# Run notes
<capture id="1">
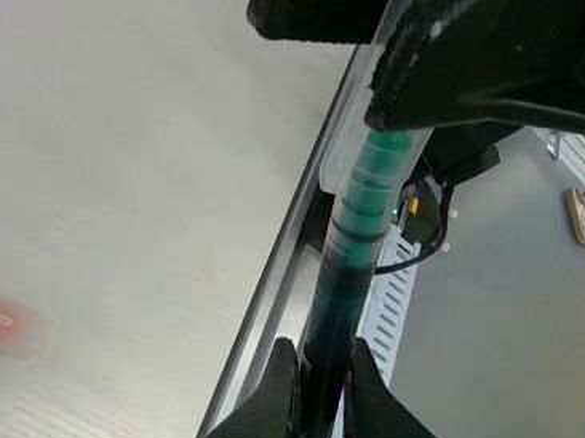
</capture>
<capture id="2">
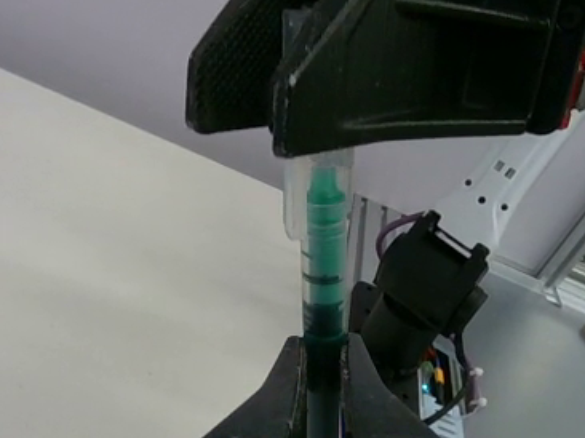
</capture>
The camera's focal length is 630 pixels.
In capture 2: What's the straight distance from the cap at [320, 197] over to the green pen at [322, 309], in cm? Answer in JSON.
{"answer_cm": 2.7}
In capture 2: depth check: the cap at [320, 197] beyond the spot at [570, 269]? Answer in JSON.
{"answer": false}
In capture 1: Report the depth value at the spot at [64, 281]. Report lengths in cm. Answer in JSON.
{"answer_cm": 36.1}
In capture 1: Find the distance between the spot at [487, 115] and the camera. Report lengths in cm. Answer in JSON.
{"answer_cm": 8.9}
